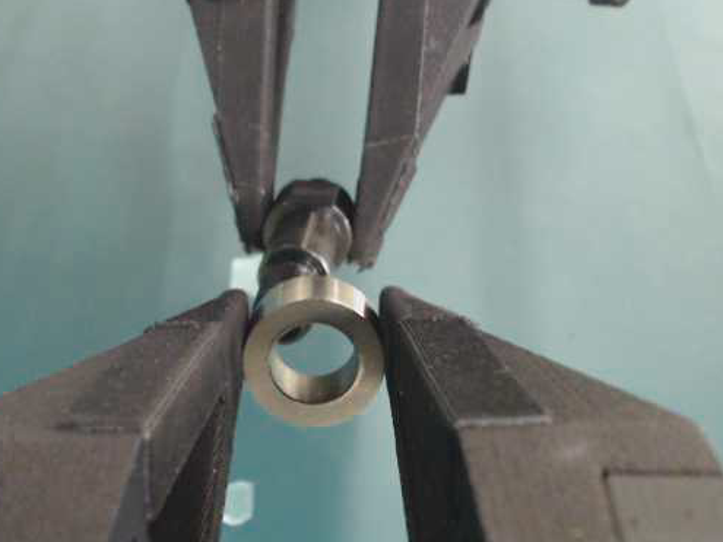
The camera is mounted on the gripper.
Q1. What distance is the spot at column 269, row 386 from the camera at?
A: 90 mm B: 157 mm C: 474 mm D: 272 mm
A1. B

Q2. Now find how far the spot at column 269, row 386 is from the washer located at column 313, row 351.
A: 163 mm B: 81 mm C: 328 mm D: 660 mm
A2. A

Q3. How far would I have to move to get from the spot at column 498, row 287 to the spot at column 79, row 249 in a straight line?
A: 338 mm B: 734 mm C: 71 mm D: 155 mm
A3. D

